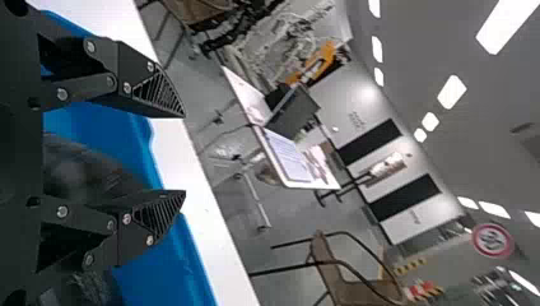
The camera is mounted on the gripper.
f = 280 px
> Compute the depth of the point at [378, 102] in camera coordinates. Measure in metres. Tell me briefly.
The point at [378, 102] sits about 7.87 metres away.
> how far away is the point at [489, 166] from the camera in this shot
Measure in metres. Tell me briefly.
Estimated at 4.83 metres.
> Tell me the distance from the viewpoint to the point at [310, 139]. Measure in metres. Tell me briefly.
That's 1.54 metres.
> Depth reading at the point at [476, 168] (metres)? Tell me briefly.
About 5.45 metres from the camera.
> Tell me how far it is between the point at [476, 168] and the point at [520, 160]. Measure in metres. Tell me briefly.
Best guess: 1.75 metres.
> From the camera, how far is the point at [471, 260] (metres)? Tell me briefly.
Approximately 6.34 metres.
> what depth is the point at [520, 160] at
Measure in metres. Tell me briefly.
Somewhere near 3.82 metres.
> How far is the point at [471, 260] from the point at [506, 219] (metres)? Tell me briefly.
The distance is about 1.33 metres.
